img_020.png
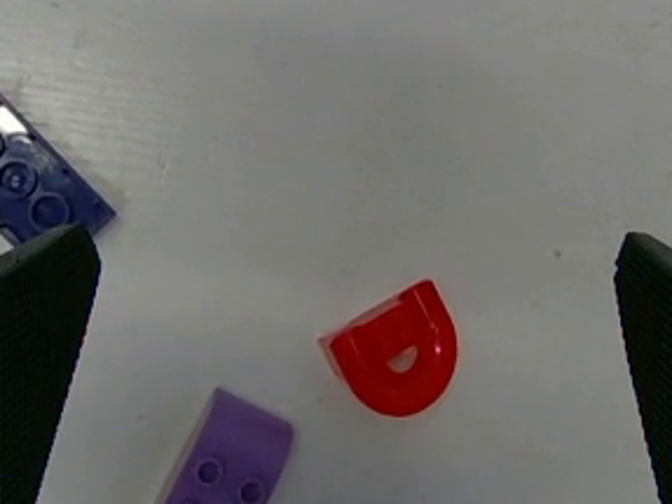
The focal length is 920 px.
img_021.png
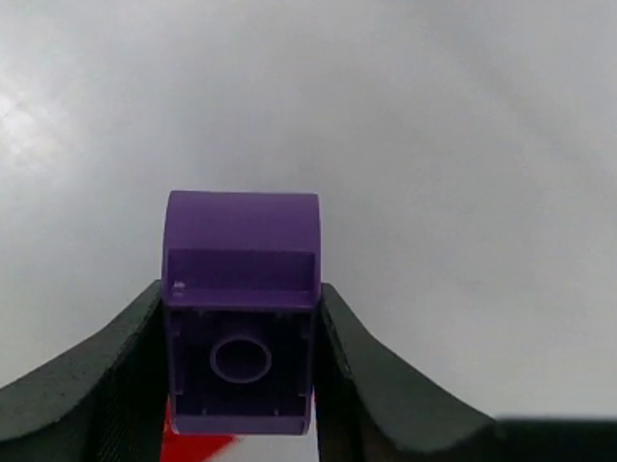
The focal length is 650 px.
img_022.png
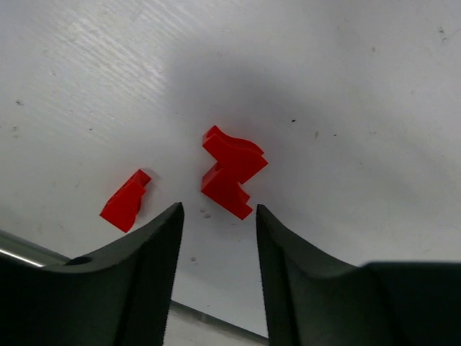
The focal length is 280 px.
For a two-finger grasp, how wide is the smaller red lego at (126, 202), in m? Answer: 0.016m
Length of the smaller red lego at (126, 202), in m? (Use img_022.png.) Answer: 0.035m
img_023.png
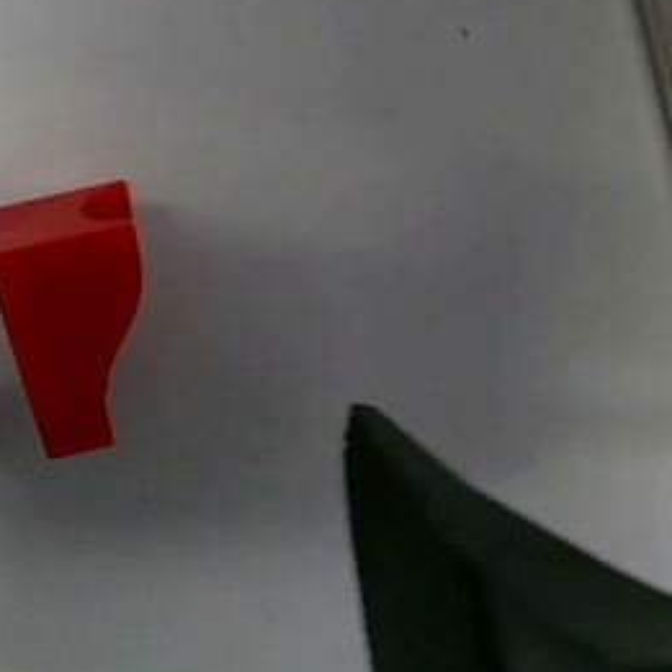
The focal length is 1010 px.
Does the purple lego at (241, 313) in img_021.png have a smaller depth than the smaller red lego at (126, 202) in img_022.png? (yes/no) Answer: yes
